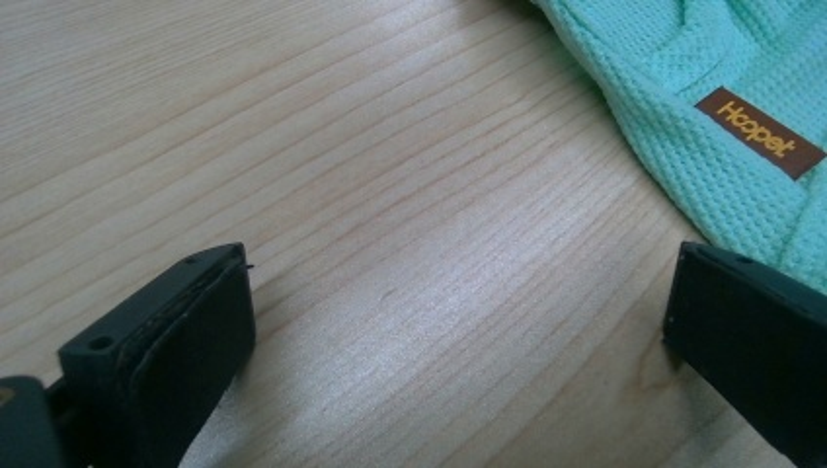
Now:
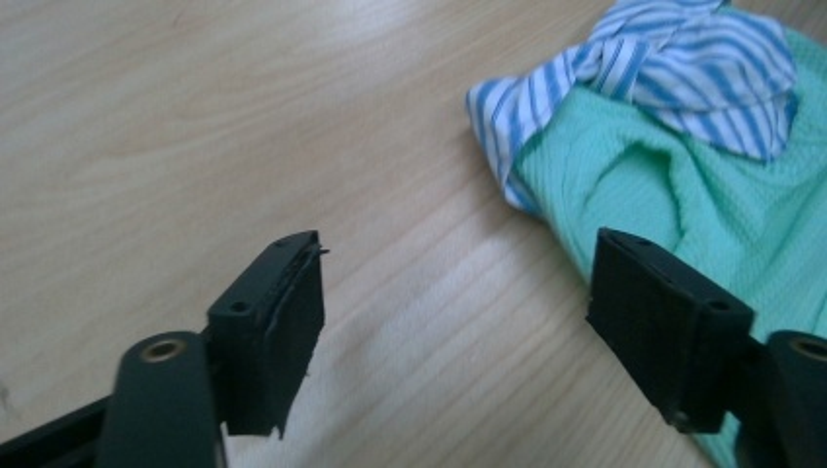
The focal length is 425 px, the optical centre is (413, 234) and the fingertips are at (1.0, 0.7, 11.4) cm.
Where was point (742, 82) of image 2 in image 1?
out of view
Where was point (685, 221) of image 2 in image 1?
[688, 12]
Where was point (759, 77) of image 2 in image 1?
out of view
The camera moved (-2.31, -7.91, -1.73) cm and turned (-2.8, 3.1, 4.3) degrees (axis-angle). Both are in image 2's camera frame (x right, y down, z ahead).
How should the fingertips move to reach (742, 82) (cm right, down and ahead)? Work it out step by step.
Same point in image 1: out of view, so can't triangulate
Depth ≈ 15.5 cm
Right of the camera = (x - centre x) · depth / focal length = (742 - 413) · 15.5 / 425 = 12.0 cm
Down from the camera = (y - centre y) · depth / focal length = (82 - 234) · 15.5 / 425 = -5.5 cm
From the fingertips = (right, down, depth) - fingertips = (12.0, -5.5, 15.5) - (1.0, 0.7, 11.4) = (11.0, -6.2, 4.1) cm
Between the fingers? no
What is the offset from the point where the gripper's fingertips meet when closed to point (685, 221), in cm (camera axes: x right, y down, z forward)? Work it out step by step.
Same point in image 1: (688, 12)
Lens distortion: small
Without the rotation = (688, 12) rotated by (2.8, -3.1, -4.3) degrees = (646, -27)
Shift in y = -27 - 221 = -248 px
Pixels from centre = -27 - 234 = -261 px
Depth = (focal length · move down - pixels from centre · move ahead) / shift = (425 · (-7.91) - (-261) · (-1.73)) / (-248) = (-3361.75 - 451.53) / (-248) = -3813.28 / (-248) = 15.4 cm
Right of the camera = (x - centre x) · depth / focal length = (685 - 413) · 15.4 / 425 = 9.9 cm
Down from the camera = (y - centre y) · depth / focal length = (221 - 234) · 15.4 / 425 = -0.5 cm
From the fingertips = (right, down, depth) - fingertips = (9.9, -0.5, 15.4) - (1.0, 0.7, 11.4) = (8.9, -1.2, 4.0) cm
Between the fingers? no
